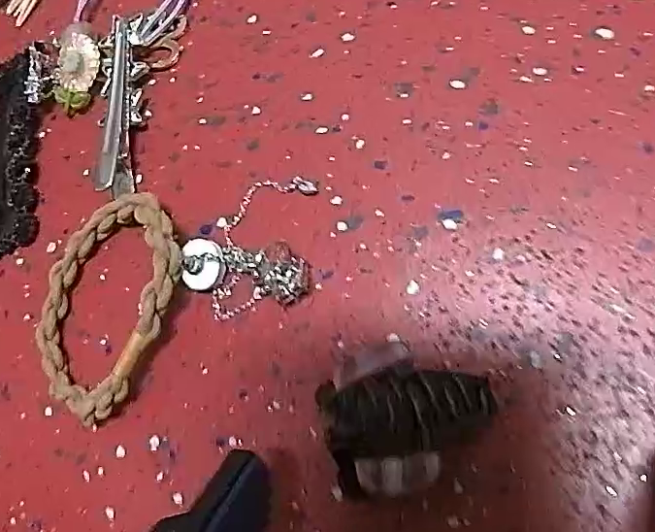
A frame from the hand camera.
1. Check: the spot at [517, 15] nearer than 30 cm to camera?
yes
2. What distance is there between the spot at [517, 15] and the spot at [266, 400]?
Roughly 11.9 cm in a straight line.
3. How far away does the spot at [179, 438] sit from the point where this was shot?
Estimated at 14.4 cm.
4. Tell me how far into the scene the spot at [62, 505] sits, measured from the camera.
Close to 15.2 cm.
